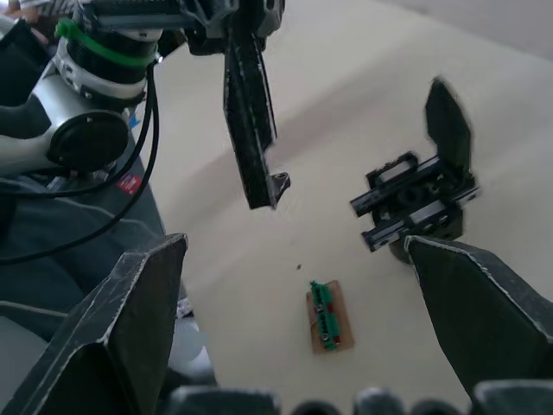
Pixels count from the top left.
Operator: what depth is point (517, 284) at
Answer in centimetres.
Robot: 6.7 cm
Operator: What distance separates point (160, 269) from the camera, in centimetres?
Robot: 8.1 cm
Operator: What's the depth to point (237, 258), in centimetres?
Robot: 33.7 cm
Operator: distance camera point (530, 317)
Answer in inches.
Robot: 2.4 in
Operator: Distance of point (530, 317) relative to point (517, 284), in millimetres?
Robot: 9 mm
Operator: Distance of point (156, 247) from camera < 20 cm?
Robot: yep
